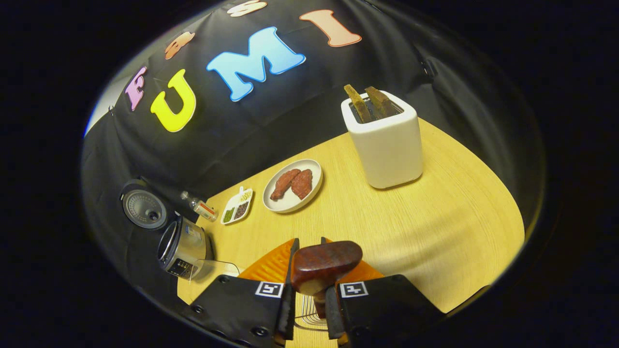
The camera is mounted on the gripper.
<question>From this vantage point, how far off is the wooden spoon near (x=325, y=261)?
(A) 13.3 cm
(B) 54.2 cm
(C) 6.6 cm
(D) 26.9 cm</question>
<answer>C</answer>
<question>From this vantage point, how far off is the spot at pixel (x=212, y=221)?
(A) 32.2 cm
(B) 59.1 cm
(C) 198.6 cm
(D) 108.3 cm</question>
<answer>B</answer>
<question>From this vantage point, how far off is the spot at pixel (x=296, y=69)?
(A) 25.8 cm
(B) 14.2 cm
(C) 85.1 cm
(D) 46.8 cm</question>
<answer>D</answer>
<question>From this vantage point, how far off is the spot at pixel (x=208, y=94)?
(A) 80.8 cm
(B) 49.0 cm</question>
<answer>B</answer>
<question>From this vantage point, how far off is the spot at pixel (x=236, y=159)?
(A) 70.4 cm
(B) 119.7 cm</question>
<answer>A</answer>
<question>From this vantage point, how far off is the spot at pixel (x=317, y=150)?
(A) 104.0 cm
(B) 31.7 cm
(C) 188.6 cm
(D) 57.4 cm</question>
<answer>D</answer>
